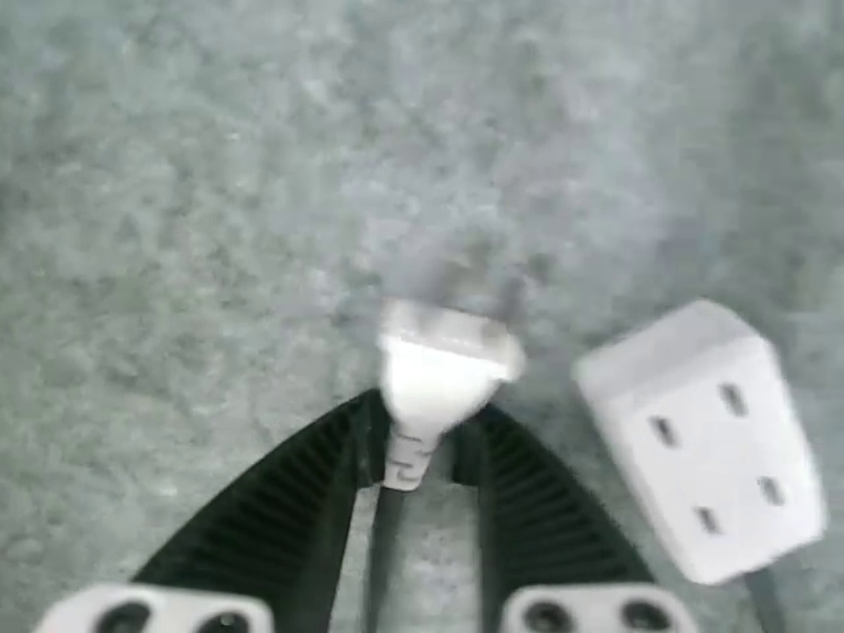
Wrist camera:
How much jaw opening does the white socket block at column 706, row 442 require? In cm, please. Roughly 3.1 cm.
